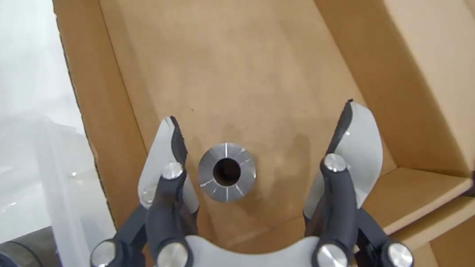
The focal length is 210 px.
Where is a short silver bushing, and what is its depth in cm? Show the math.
Position in the image: (226, 168)
Endpoints: (222, 143), (231, 201)
Size in the image = √((231 − 222)² + (201 − 143)²) = 59 px
True size ≈ 3.7 cm
Depth = focal length × true size / size in the image = 210 × 3.7 / 59 = 13.2 cm
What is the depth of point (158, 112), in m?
0.189
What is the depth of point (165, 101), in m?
0.191
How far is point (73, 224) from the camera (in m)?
0.088
